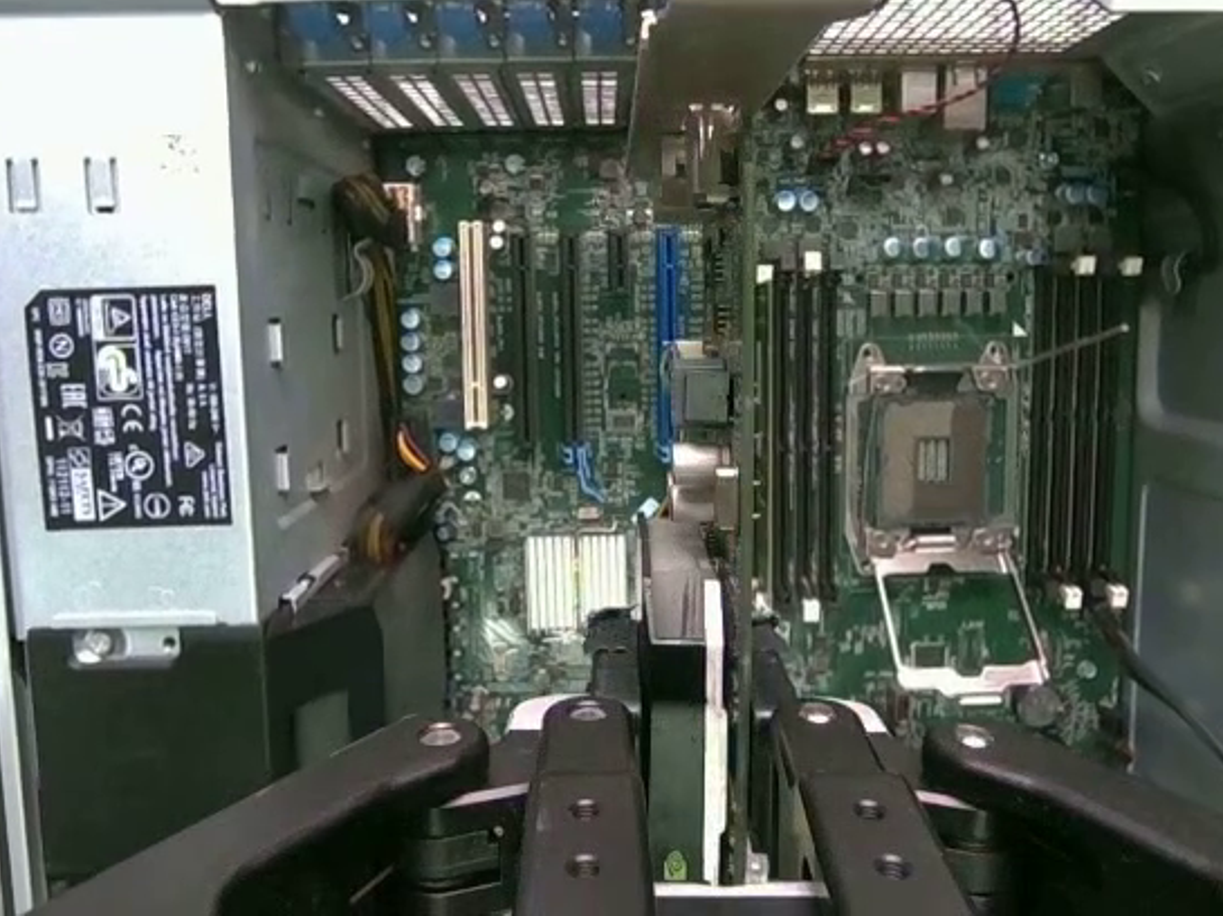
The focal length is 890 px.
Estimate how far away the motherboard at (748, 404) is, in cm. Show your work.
Real size ≈ 32.0 cm
Endpoints: (401, 399), (1130, 410)
Size in the image = √((1130 - 401)² + (410 - 399)²) = 729 px
Depth = focal length · real size / size in the image = 890 · 32.0 / 729 = 39.1 cm
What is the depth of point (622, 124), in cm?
36.3
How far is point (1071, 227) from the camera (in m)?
0.38
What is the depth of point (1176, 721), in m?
0.37
